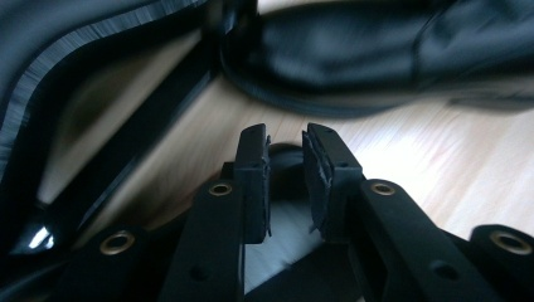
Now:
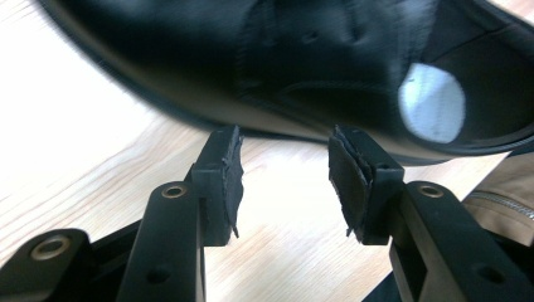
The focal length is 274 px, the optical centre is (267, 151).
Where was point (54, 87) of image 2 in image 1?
out of view
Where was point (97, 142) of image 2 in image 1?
out of view
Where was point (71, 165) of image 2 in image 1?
out of view
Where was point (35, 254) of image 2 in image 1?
on the gripper
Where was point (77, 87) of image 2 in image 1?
out of view
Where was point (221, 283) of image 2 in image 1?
out of view
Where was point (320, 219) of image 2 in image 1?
out of view
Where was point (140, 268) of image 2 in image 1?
on the gripper
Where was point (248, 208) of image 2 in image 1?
out of view
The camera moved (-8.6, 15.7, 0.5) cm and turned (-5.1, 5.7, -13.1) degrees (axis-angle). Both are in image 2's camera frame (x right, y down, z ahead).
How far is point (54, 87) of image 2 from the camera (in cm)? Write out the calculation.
In image 1: out of view, so can't triangulate
Depth ~ 17.1 cm
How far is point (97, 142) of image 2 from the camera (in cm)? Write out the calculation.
In image 1: out of view, so can't triangulate
Depth ~ 17.5 cm
